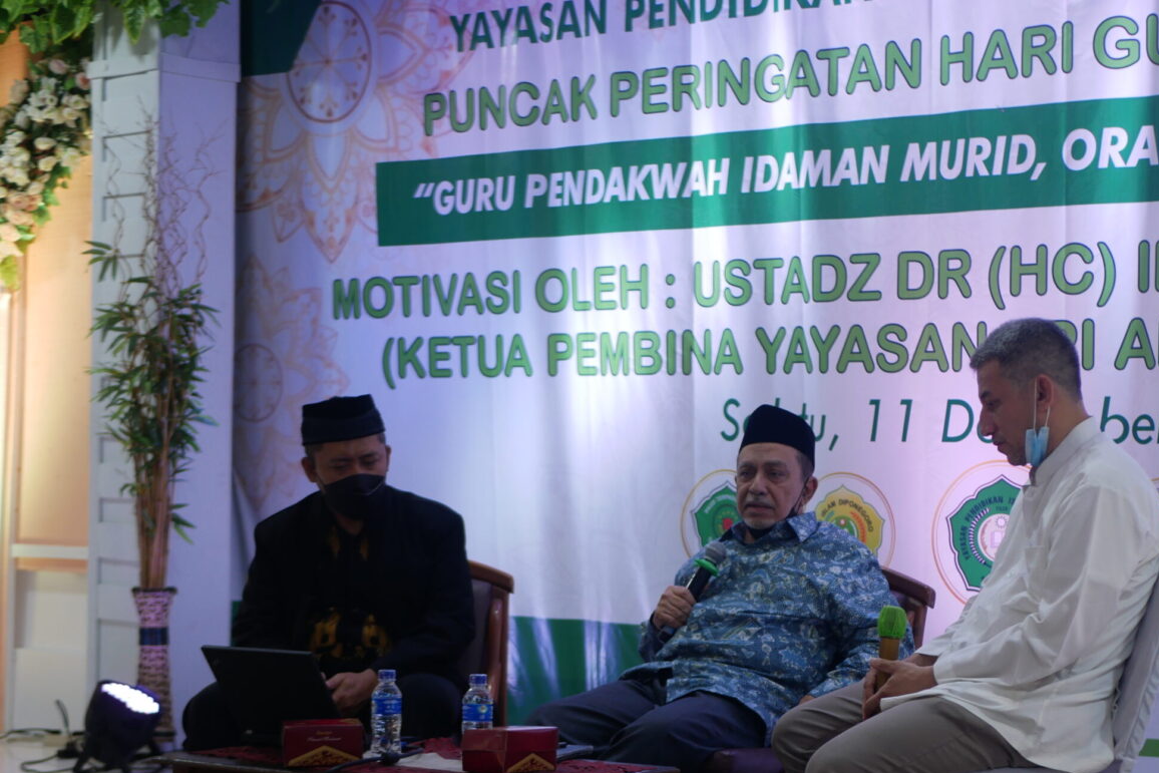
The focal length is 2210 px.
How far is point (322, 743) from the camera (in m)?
4.443
